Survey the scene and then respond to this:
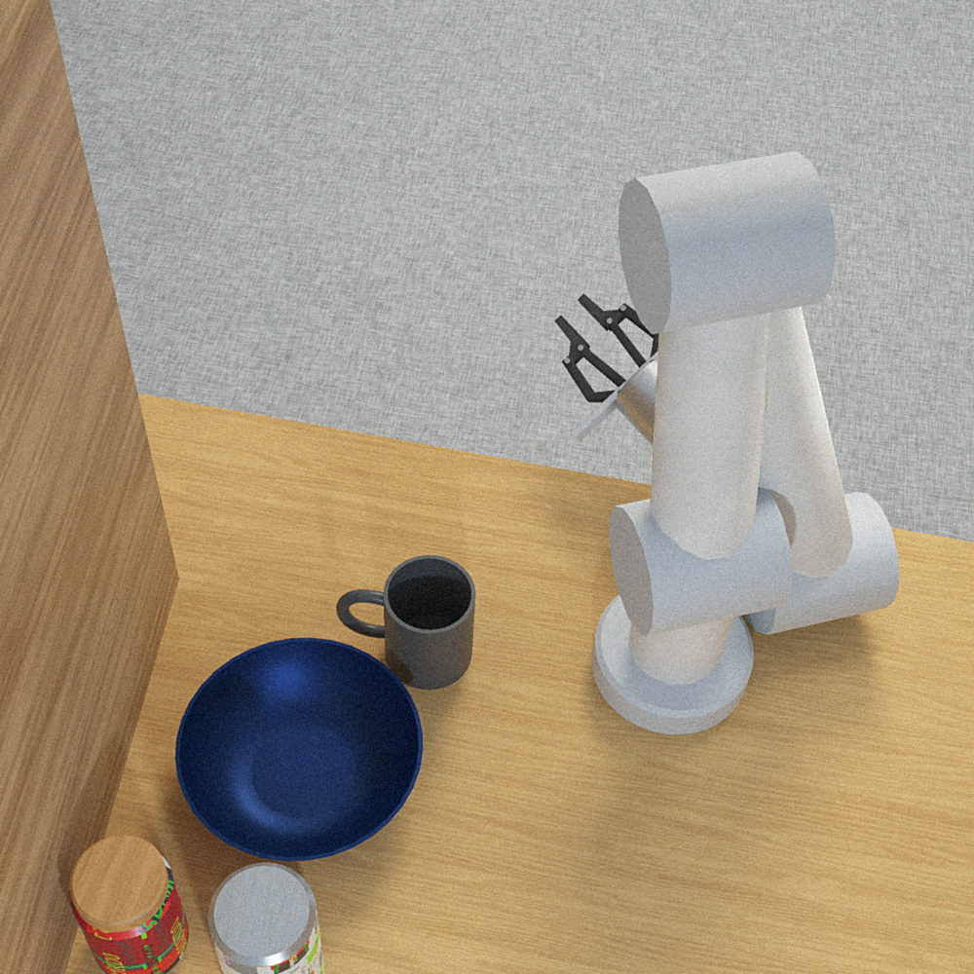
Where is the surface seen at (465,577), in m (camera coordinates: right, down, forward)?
(-0.016, 0.066, 1.166)

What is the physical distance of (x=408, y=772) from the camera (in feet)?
3.69

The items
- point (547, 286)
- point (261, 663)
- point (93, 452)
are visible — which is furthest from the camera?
point (547, 286)

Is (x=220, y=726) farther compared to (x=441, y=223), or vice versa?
(x=441, y=223)

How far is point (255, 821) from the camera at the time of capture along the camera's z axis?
3.695 feet

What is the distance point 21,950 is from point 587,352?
61.9 cm

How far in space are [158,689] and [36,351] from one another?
408mm

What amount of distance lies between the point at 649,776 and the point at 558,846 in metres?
0.09

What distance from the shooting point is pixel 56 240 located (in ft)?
2.83

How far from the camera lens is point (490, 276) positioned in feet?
8.24

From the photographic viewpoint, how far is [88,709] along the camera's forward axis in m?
1.04

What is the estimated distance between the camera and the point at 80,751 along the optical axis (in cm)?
103.6

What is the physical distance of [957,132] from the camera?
2751 millimetres

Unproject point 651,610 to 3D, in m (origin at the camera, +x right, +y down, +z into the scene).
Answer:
(0.109, 0.082, 1.056)

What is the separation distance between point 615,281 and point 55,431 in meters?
1.70

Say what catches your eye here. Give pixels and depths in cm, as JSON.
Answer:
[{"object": "mug", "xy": [421, 606], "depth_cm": 122.5}, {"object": "bowl", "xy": [299, 749], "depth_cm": 116.5}]

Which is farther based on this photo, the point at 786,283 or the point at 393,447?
the point at 393,447

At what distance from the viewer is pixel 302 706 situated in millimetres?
1182
